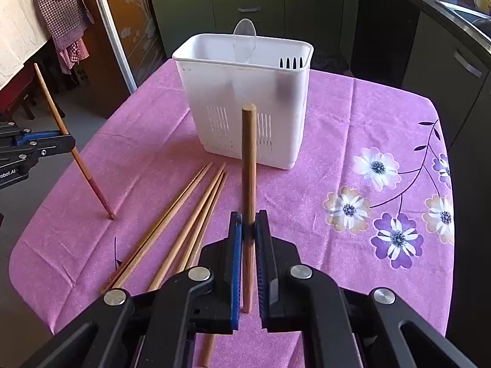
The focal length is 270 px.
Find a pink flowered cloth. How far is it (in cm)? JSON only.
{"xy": [363, 203], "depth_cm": 30.8}
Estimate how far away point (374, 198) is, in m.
0.31
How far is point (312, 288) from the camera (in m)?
0.07
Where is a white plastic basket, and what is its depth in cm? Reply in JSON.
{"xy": [220, 85], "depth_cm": 27.3}
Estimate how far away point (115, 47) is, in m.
1.16
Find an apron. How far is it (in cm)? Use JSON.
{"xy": [61, 4], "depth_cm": 89.6}
